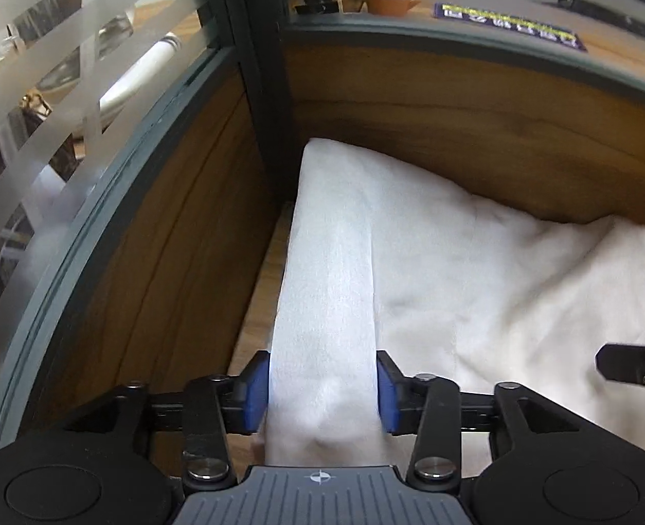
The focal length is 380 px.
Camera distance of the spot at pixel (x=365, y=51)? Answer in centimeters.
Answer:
17.3cm
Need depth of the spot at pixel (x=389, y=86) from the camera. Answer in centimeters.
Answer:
18.6cm
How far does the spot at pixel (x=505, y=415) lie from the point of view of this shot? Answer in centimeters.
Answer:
7.7cm
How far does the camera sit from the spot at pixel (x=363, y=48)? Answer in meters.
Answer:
0.172m
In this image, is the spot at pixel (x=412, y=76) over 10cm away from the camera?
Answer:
yes
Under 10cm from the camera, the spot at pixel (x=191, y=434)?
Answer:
yes
